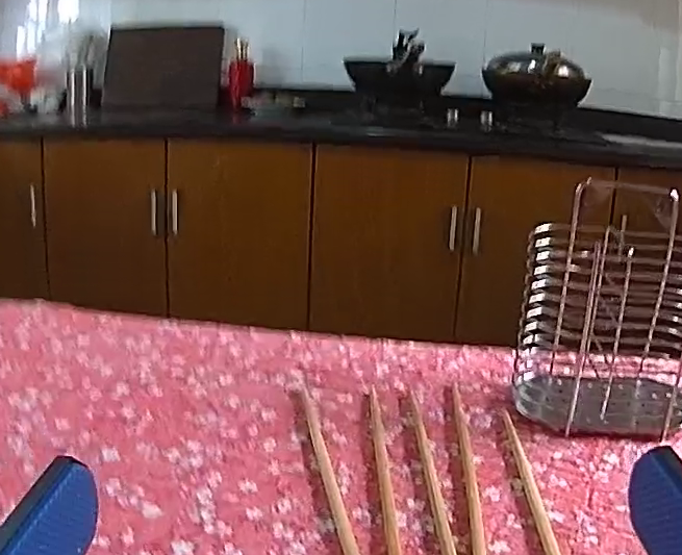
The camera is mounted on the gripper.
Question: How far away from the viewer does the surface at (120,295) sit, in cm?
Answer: approximately 167.7 centimetres

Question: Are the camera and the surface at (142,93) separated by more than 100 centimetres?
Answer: yes

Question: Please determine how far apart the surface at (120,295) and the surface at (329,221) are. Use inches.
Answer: approximately 24.1 inches

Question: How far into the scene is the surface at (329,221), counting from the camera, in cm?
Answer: approximately 156.8 centimetres

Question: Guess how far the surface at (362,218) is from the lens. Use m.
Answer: approximately 1.559 metres

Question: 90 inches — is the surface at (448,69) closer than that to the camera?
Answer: yes

